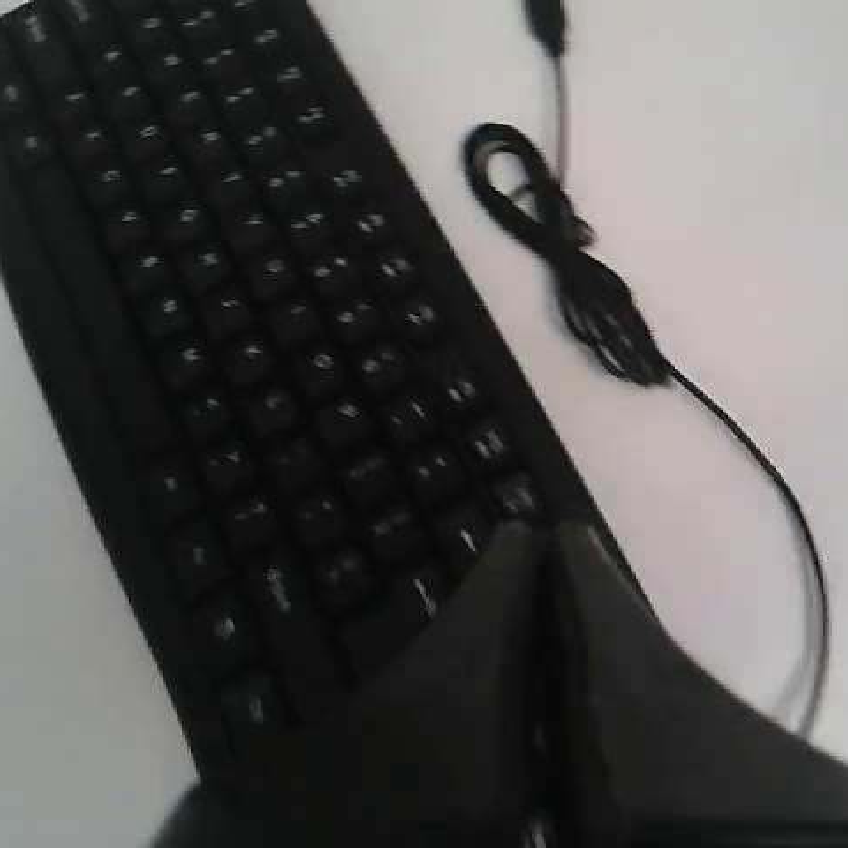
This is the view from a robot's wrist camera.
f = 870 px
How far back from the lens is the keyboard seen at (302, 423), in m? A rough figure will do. 0.28 meters
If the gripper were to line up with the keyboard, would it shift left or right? Left
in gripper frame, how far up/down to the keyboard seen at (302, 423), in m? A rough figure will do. 0.03 meters down
